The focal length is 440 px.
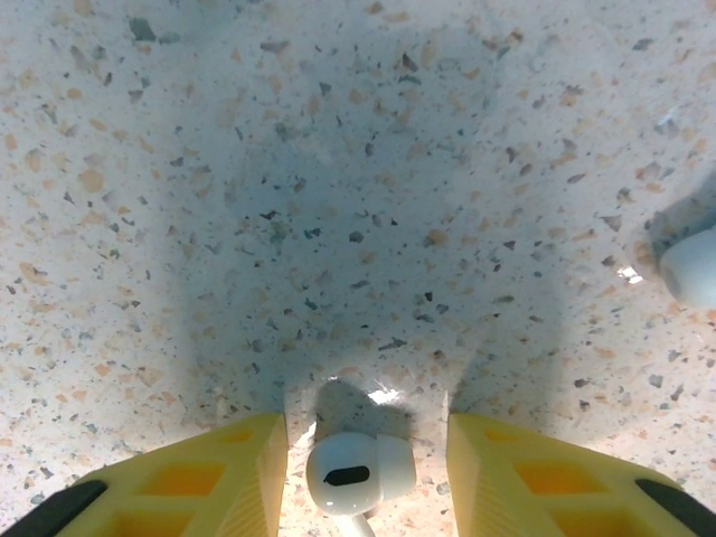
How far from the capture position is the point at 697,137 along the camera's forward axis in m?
0.069

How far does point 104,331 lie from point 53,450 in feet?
0.121

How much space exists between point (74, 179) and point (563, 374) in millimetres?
98

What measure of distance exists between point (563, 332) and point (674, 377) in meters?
0.024

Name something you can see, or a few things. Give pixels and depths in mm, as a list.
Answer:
- white earbud (357, 473): 82 mm

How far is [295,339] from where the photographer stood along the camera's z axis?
86 mm

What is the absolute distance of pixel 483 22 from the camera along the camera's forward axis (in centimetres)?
6.5

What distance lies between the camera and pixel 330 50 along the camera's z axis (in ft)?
0.223

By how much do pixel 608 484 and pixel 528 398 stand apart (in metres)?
0.026

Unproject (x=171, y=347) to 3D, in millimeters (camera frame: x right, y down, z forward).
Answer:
(-38, 15, 89)

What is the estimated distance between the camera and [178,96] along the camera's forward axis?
72 mm

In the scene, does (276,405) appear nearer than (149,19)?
No

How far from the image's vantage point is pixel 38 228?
81mm

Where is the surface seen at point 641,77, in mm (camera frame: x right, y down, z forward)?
(43, -30, 67)

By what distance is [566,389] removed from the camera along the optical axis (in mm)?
86

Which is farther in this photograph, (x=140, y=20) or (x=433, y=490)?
(x=433, y=490)

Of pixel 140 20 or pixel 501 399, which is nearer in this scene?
pixel 140 20

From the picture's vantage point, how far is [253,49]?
6.9 centimetres
